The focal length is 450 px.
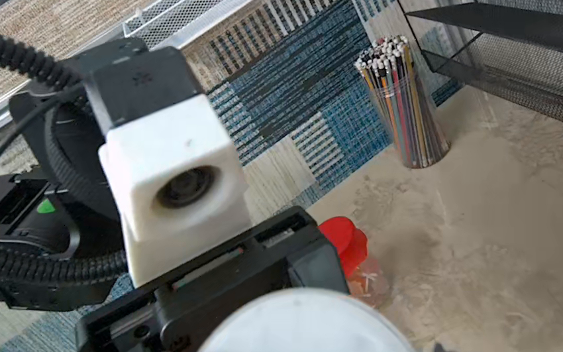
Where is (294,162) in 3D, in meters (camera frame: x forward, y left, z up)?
(0.841, -0.026, 0.028)

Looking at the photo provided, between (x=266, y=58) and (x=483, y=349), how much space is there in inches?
20.21

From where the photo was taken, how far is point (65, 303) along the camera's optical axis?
27.0 centimetres

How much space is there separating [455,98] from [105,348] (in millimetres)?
756

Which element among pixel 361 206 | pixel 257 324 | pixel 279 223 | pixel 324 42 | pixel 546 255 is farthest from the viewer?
pixel 324 42

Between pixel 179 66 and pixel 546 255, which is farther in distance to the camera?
pixel 546 255

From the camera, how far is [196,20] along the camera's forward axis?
0.647m

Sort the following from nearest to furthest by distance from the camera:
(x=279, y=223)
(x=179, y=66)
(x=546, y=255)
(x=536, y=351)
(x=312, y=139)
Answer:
(x=179, y=66), (x=279, y=223), (x=536, y=351), (x=546, y=255), (x=312, y=139)

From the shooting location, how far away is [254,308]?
9.7cm

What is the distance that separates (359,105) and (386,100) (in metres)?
0.181

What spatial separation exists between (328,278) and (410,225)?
48.7cm

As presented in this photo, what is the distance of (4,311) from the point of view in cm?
78.4

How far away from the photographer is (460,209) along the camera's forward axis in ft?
1.985

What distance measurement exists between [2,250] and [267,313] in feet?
0.742

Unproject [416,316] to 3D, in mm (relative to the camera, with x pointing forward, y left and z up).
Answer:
(527, -158, -150)

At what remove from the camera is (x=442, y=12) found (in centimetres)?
64.1

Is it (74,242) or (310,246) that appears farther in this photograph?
(74,242)

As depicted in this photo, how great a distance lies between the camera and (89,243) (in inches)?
10.15

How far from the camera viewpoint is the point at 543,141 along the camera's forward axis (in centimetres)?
60.8

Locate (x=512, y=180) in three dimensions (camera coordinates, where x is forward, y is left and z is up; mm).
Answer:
(589, -314, -4)

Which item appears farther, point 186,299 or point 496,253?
point 496,253

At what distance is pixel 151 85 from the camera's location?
133 millimetres

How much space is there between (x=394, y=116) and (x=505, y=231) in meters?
0.221
